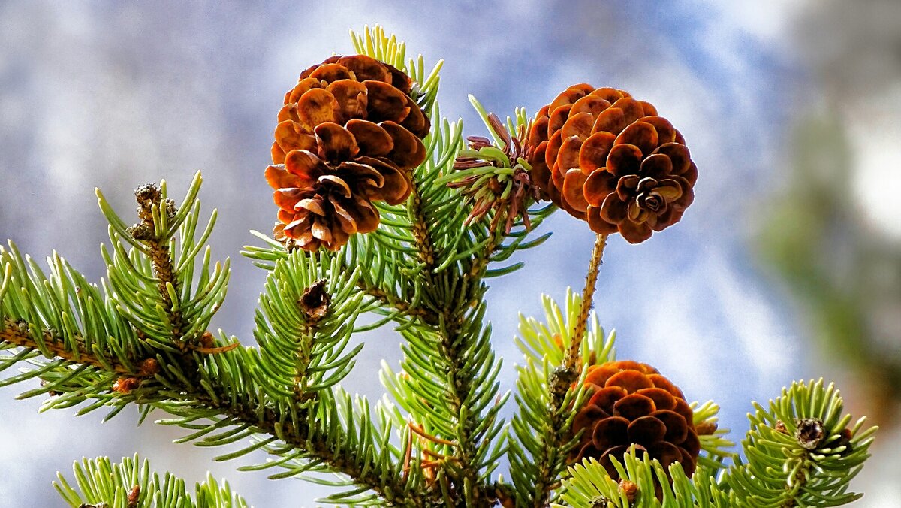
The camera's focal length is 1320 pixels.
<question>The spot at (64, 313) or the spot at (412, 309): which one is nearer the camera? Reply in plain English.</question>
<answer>The spot at (64, 313) is closest.</answer>
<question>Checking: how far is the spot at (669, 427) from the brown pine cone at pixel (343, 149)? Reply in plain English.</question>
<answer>I'd say 8.2cm.</answer>
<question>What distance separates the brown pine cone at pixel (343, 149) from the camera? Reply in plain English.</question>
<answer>Somewhere near 22.4cm.</answer>
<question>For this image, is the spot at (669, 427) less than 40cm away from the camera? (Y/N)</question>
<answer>Y</answer>
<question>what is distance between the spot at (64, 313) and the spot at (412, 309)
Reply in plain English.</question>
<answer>Approximately 6.5cm.</answer>
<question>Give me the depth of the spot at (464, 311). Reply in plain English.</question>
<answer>Roughly 25.3cm from the viewpoint.</answer>
